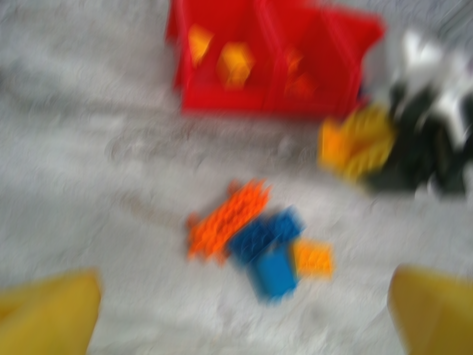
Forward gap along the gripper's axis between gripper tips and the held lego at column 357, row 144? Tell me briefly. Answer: 197 millimeters ahead.
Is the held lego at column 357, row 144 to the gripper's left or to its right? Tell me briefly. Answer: Right, I think.
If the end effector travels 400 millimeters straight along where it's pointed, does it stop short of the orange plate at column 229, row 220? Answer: No.
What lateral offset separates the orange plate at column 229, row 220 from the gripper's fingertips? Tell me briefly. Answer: 15 millimeters left, more or less.
